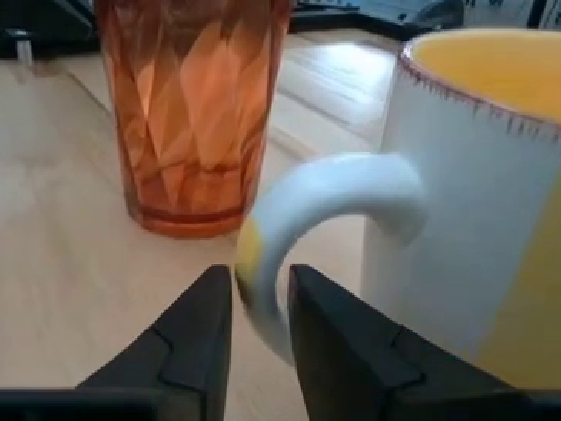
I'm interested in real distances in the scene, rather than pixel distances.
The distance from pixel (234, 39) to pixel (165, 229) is 8.7 centimetres.
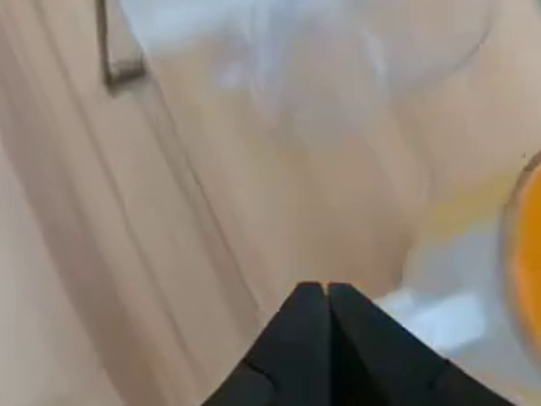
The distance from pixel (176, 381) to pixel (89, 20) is 24.3 centimetres.
